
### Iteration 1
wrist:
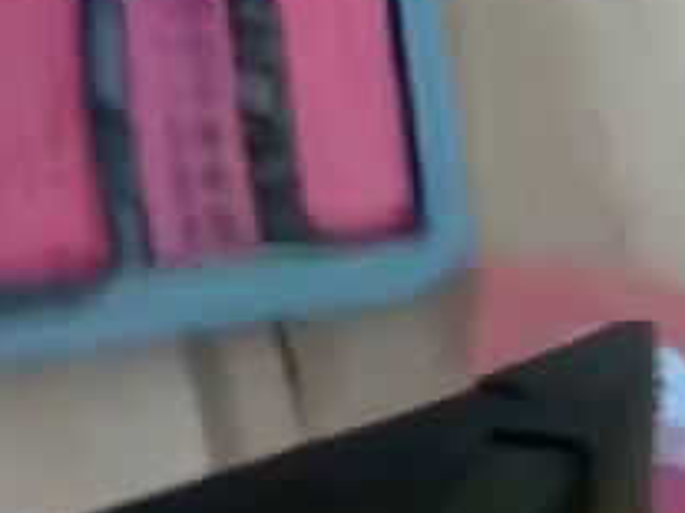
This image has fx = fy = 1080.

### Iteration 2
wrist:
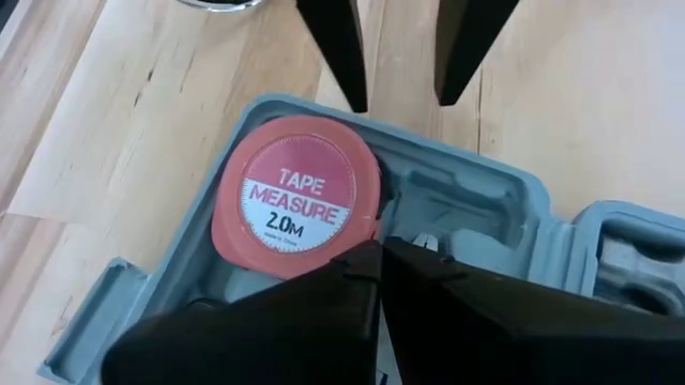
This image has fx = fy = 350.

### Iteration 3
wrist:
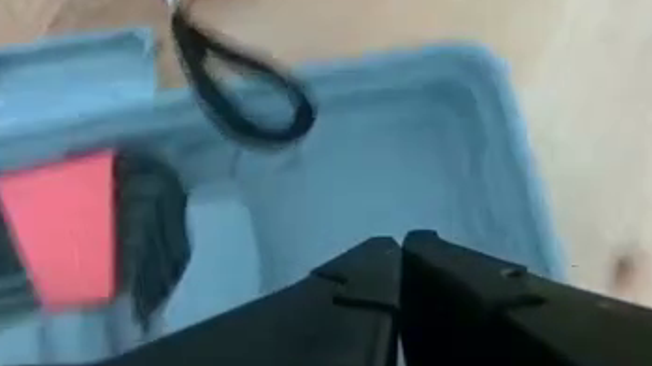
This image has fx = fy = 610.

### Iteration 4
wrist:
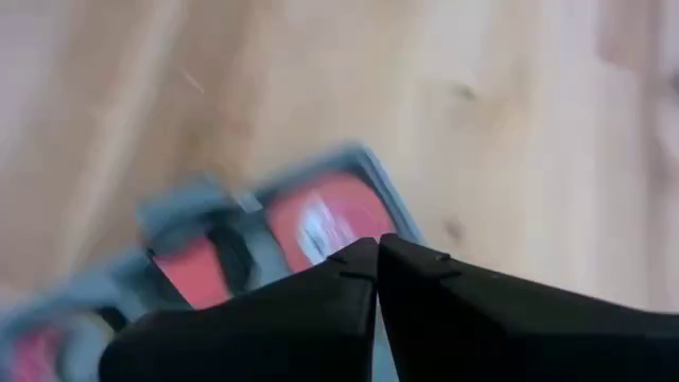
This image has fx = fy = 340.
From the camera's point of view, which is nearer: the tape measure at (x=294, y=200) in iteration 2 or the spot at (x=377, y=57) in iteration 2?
The tape measure at (x=294, y=200) in iteration 2, by the look of it.
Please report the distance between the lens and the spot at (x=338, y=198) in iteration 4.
Around 0.185 metres.
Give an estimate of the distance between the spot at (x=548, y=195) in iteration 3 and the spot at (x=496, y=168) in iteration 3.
0.028 metres
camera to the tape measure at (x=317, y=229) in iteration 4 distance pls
The camera is 0.181 metres from the tape measure at (x=317, y=229) in iteration 4.
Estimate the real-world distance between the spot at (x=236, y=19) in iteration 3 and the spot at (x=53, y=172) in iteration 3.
Best guess: 0.066 metres.
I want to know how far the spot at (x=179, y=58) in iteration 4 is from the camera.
The depth is 0.216 metres.
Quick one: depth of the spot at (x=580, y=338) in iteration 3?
Looks like 0.057 metres.
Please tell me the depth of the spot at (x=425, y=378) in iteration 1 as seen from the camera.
It's about 0.207 metres away.
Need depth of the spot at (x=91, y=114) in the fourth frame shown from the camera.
Approximately 0.203 metres.
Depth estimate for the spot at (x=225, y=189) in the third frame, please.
0.148 metres, roughly.
